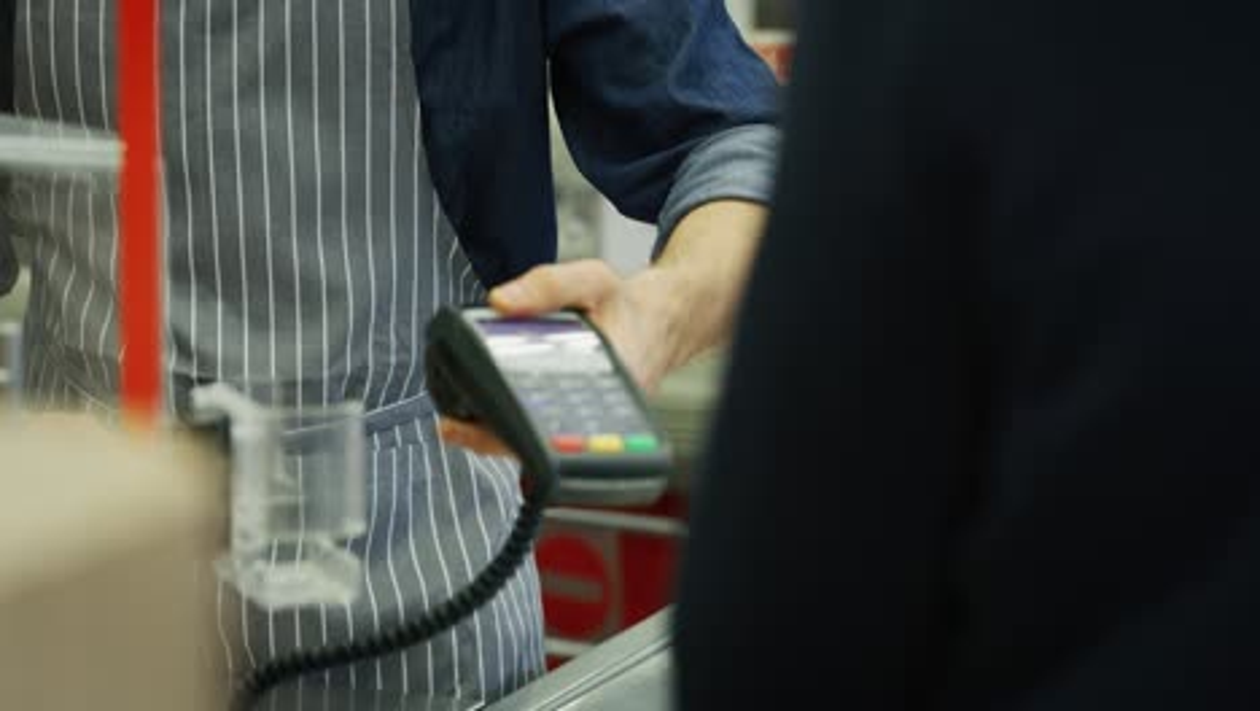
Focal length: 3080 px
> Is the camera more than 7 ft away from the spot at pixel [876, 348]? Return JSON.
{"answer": false}
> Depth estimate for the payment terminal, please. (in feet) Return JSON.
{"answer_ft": 5.5}
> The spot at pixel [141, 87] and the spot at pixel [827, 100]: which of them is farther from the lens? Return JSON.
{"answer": "spot at pixel [141, 87]"}
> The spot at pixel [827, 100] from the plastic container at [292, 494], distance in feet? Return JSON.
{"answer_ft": 1.2}
